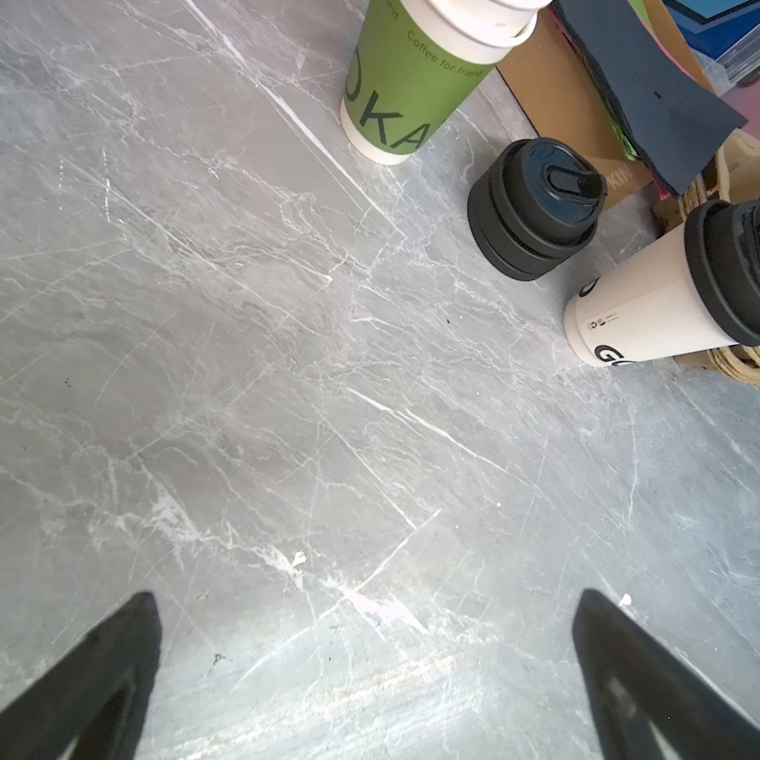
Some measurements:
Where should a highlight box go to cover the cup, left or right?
right

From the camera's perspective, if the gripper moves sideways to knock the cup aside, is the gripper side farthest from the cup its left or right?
left

